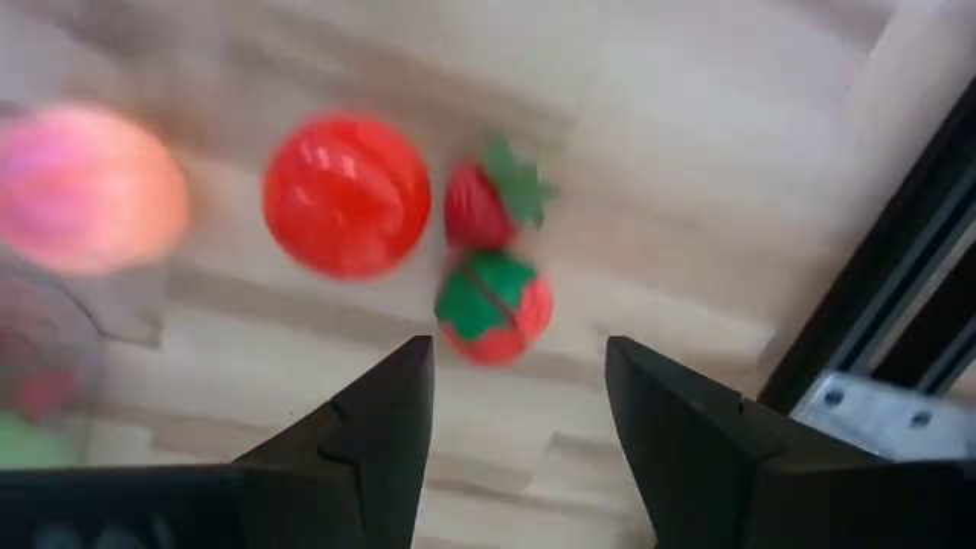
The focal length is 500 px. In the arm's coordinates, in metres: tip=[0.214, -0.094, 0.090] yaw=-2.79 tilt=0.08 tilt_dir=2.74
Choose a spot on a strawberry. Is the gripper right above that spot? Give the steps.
Strawberry: at (499, 192)
Going straight down, the gripper lands at: (503, 242)
Offset right in the picture ≈ -0.001 m
Offset up in the picture ≈ 0.018 m
Picture right, in the arm's axes = (cos(yaw), sin(yaw)) = (cos(-2.79), sin(-2.79)) = (-0.939, -0.344)
Picture up, in the arm's axes = (-sin(yaw), cos(yaw)) = (0.344, -0.939)
Move = offset right × picture right + offset up × picture up = -0.001 × (-0.939, -0.344) + 0.018 × (0.344, -0.939) = (0.007, -0.017) m
Goal = tip + move = (0.214, -0.094) + (0.007, -0.017) = (0.221, -0.111) m
Length of the move = √(0.007² + (-0.017)²) = 0.018 m
Lined up (within 0.02 m)? 0.018 < 0.02, so yes
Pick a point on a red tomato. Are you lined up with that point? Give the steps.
Red tomato: at (346, 185)
Going straight down, the gripper lands at: (503, 242)
Offset right in the picture ≈ -0.049 m
Offset up in the picture ≈ 0.024 m
Picture right, in the arm's axes = (cos(yaw), sin(yaw)) = (cos(-2.79), sin(-2.79)) = (-0.939, -0.344)
Picture up, in the arm's axes = (-sin(yaw), cos(yaw)) = (0.344, -0.939)
Move = offset right × picture right + offset up × picture up = -0.049 × (-0.939, -0.344) + 0.024 × (0.344, -0.939) = (0.054, -0.006) m
Goal = tip + move = (0.214, -0.094) + (0.054, -0.006) = (0.268, -0.100) m
Length of the move = √(0.054² + (-0.006)²) = 0.054 m
Lined up (within 0.02 m)? 0.054 ≥ 0.02, so no
